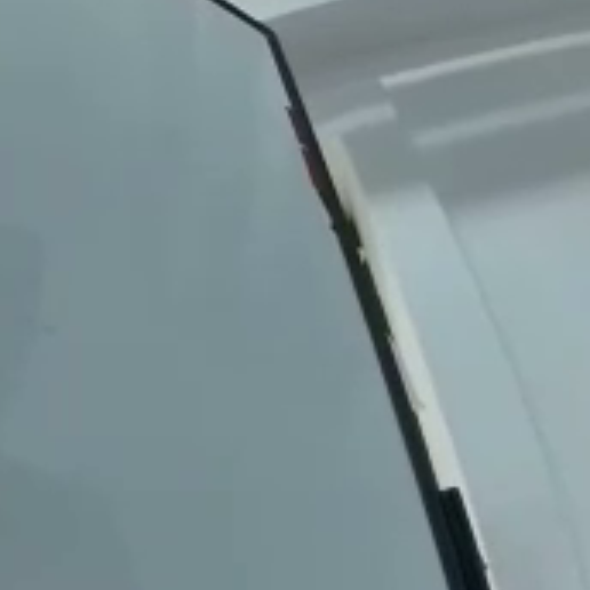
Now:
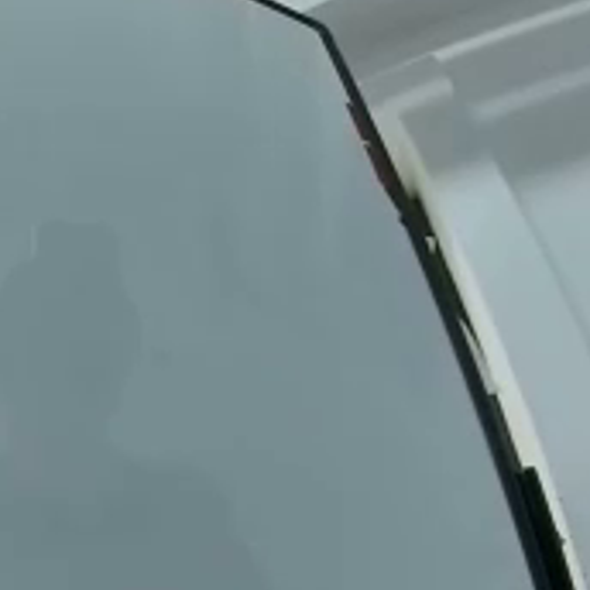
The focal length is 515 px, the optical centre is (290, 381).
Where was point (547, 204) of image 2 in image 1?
[483, 234]
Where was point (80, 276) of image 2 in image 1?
out of view
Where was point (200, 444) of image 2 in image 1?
[94, 435]
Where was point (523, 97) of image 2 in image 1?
[464, 130]
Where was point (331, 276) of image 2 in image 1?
[255, 273]
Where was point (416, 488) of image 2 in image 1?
[333, 502]
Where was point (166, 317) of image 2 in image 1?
[69, 294]
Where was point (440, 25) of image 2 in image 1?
[390, 54]
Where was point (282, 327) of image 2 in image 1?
[198, 320]
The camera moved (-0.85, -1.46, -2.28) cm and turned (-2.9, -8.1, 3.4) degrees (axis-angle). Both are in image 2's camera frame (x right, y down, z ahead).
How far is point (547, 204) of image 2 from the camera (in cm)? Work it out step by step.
Match in image 1: (483, 234)
Lens distortion: too large to triangulate
Depth by eye ≈ 71.9 cm
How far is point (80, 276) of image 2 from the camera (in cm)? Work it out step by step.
Match in image 1: out of view, so can't triangulate
Depth by eye ≈ 25.1 cm
